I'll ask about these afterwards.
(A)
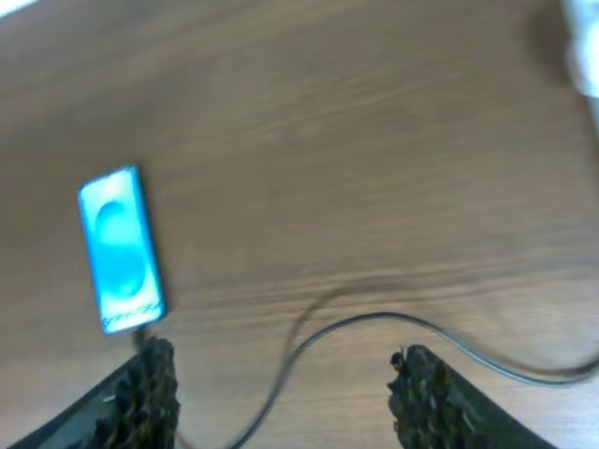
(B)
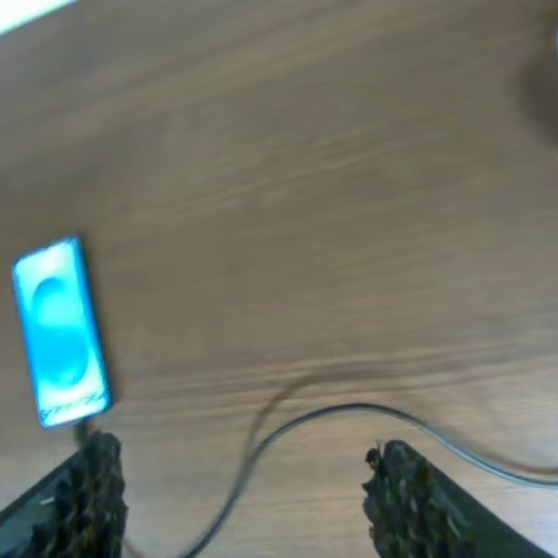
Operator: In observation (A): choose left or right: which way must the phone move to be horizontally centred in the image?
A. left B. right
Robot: B.
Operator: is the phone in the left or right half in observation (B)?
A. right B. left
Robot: B.
